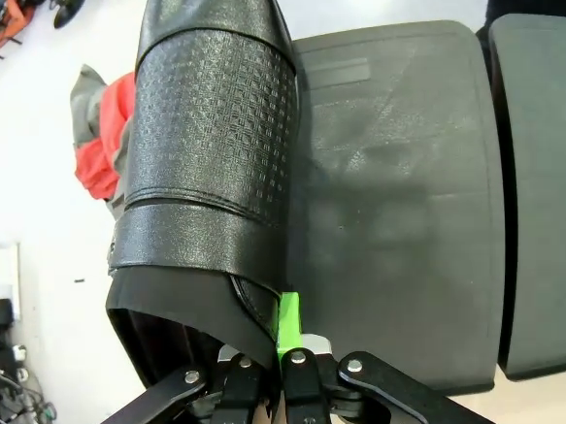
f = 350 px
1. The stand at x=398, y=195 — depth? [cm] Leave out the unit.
21
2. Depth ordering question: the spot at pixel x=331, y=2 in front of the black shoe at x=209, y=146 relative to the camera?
No
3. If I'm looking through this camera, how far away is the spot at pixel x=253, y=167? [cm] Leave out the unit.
12
